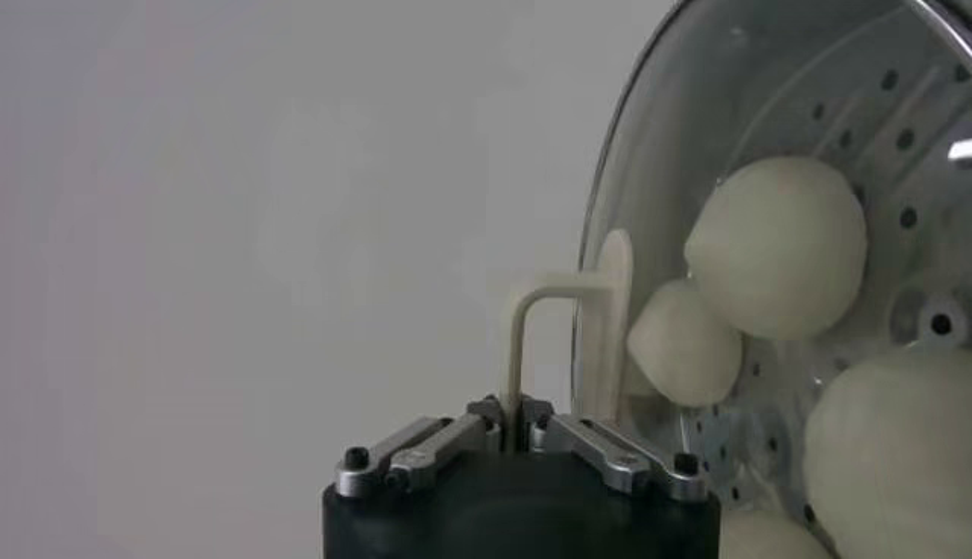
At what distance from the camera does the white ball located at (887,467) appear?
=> 0.136 metres
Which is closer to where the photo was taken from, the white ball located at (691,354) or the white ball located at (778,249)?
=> The white ball located at (778,249)
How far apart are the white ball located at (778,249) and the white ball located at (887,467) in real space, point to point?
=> 0.088 metres
